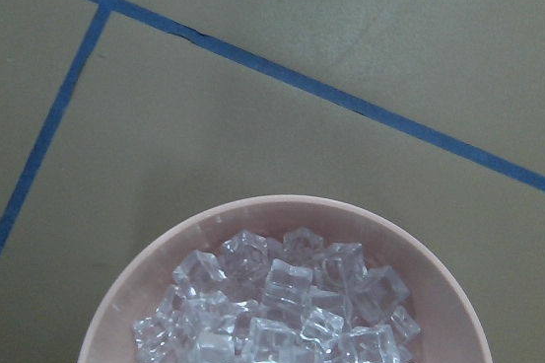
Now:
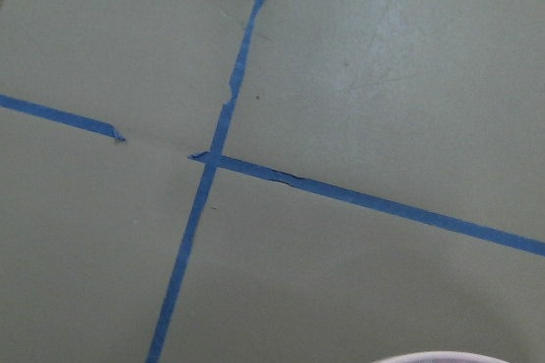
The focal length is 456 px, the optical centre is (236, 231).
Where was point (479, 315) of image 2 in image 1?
[373, 207]
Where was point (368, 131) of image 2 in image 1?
out of view
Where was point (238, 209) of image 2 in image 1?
[130, 61]
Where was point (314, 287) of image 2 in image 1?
[203, 157]
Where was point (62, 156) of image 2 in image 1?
out of view
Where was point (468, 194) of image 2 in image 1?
[381, 78]
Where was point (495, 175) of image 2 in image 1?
[412, 61]
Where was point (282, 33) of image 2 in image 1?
out of view
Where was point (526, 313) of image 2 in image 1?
[423, 211]
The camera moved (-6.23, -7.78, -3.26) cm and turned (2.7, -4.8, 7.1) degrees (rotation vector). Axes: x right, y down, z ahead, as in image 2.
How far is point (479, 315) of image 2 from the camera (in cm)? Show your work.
Same point in image 1: (373, 207)
Lens distortion: small
Without the rotation = (373, 207) rotated by (-2.7, 4.8, -7.1) degrees = (413, 208)
Parallax in y = 208 - 315 = -107 px
Pixels from centre = 208 - 231 = -23 px
Depth = (focal length * move down - pixels from centre * move ahead) / parallax = (456 * (-7.78) - (-23) * (-3.26)) / (-107) = (-3547.68 - 74.98) / (-107) = -3622.66 / (-107) = 33.9 cm
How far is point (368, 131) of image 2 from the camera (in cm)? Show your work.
Same point in image 1: out of view, so can't triangulate
Depth by eye ~ 35.9 cm
